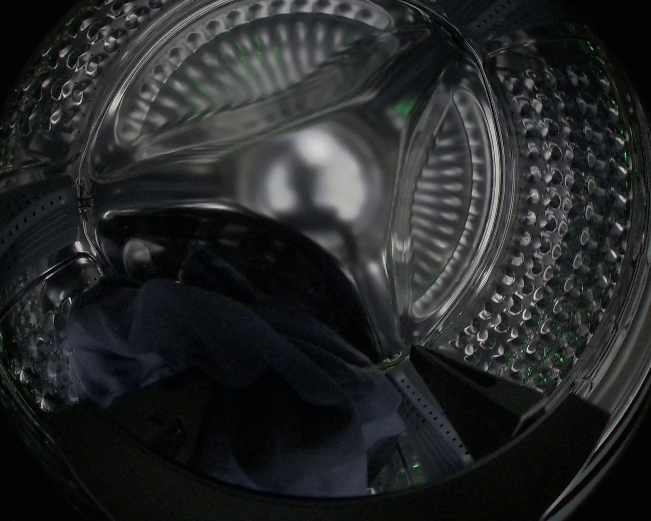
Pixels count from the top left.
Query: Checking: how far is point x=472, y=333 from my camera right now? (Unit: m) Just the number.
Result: 0.186
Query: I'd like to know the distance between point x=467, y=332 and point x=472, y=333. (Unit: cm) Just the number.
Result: 0.8
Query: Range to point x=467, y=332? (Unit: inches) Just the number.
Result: 7.6
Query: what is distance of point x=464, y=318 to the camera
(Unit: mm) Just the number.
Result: 206
